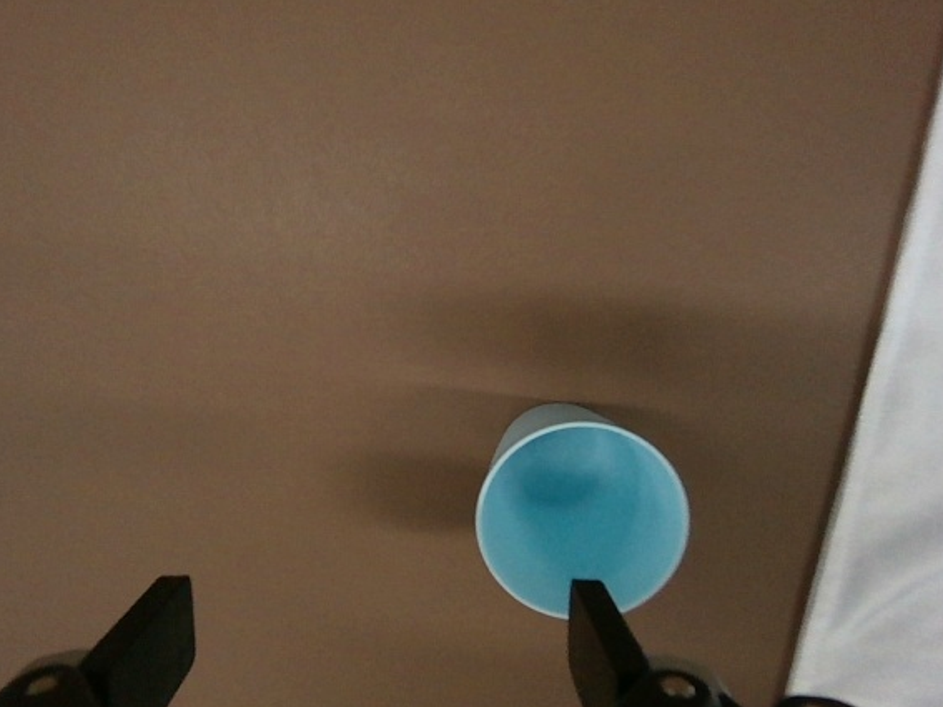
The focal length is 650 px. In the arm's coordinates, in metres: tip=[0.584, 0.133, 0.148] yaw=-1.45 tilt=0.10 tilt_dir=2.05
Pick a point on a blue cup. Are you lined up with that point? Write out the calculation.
Blue cup: at (579, 499)
Spot straight below the gripper: (430, 458)
Error right in the picture: about 0.073 m
Error up in the picture: about -0.021 m
Picture right, in the arm's axes = (cos(yaw), sin(yaw)) = (cos(-1.45), sin(-1.45)) = (0.121, -0.993)
Picture up, in the arm's axes = (-sin(yaw), cos(yaw)) = (0.993, 0.121)
Move = error right * picture right + error up * picture up = 0.073 * (0.121, -0.993) + (-0.021) * (0.993, 0.121) = (-0.012, -0.075) m
Goal = tip + move = (0.584, 0.133) + (-0.012, -0.075) = (0.572, 0.058) m
Length of the move = sqrt((-0.012)^2 + (-0.075)^2) = 0.076 m
Lined up (within 0.02 m)? 0.076 >= 0.02, so no
